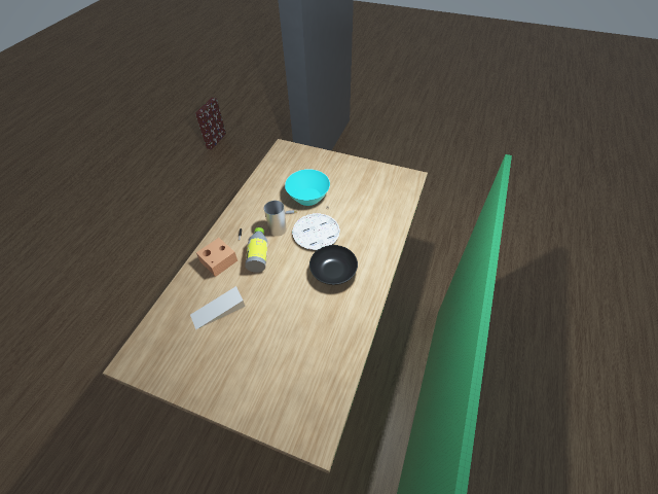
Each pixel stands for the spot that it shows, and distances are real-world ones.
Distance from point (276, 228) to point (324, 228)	16 cm
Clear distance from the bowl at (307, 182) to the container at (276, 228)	7 cm
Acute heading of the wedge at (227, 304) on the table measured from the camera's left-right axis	30 degrees
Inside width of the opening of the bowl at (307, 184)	15 cm
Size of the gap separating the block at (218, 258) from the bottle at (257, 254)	3 cm
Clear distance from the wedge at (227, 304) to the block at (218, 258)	9 cm
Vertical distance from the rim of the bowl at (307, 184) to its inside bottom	6 cm
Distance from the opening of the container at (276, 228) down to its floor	10 cm
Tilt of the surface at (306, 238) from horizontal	1 degree
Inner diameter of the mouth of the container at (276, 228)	6 cm
